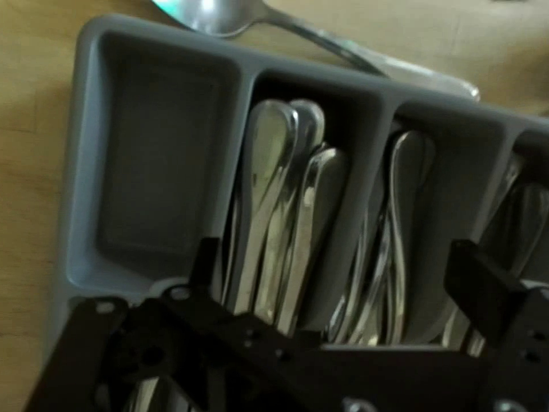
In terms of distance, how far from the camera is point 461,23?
0.755 feet

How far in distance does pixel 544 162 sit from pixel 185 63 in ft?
0.652

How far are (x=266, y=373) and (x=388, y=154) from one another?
0.169 m

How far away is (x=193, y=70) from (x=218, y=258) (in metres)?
0.105

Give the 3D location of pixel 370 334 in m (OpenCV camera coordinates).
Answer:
(0.054, 0.073, 0.240)

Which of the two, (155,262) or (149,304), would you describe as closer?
(149,304)

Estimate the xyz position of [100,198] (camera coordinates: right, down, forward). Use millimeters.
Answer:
(-90, -4, 213)

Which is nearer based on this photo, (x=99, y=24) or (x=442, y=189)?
(x=99, y=24)

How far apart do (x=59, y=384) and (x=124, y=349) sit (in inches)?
0.81

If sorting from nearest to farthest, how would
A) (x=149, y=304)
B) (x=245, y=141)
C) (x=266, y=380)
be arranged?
(x=266, y=380)
(x=149, y=304)
(x=245, y=141)

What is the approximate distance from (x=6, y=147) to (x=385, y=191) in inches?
7.86

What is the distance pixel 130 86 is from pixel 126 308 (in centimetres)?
13.5

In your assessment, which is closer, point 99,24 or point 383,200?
point 99,24

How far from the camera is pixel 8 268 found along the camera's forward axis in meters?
0.226

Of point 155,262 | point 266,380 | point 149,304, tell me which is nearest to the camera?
point 266,380

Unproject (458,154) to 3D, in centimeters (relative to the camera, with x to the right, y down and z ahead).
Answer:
(9.5, -2.7, 22.3)

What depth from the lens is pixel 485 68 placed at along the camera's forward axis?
9.37 inches

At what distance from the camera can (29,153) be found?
213mm

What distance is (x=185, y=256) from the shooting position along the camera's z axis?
23.2 cm

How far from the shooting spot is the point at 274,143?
0.189 metres

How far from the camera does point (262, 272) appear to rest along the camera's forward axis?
0.210 meters

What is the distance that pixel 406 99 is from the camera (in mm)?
189

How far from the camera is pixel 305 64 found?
18.2cm
